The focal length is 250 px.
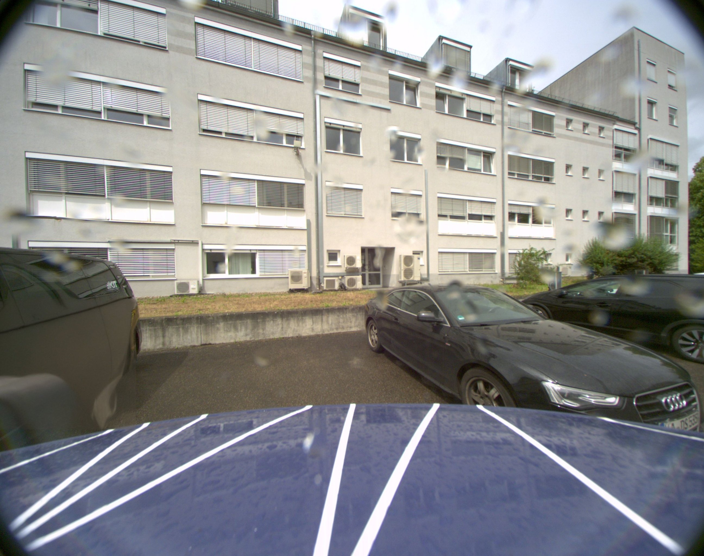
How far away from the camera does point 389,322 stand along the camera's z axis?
3.94m

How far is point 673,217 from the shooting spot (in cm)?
2072

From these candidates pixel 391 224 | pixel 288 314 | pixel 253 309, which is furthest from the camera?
pixel 391 224

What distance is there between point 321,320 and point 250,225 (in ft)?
22.4

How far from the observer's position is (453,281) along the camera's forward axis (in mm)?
14061

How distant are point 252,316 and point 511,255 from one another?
15.8 meters

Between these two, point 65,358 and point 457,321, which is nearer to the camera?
point 65,358

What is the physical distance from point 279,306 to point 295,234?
469 cm

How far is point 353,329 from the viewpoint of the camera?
6.49 metres

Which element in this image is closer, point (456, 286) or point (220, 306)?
point (220, 306)

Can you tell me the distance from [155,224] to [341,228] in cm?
755

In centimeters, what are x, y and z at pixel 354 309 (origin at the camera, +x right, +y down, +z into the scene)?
(4, 81, 693)

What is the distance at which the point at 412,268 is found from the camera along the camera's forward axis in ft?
41.3

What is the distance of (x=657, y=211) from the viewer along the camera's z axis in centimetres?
2041

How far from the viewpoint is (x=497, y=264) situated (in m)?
15.1

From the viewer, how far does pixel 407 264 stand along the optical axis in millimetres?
12406

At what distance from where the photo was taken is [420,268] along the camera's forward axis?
1339cm

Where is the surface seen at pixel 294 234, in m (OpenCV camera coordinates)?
(-2.69, -2.12, 11.27)

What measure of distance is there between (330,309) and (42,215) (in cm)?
1099

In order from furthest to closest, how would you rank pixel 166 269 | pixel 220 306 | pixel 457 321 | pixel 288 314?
pixel 166 269
pixel 220 306
pixel 288 314
pixel 457 321

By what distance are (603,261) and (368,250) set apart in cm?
1163

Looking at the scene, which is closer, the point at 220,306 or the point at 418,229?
the point at 220,306

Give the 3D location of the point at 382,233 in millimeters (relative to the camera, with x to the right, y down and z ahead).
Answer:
(1481, -2425, 12612)
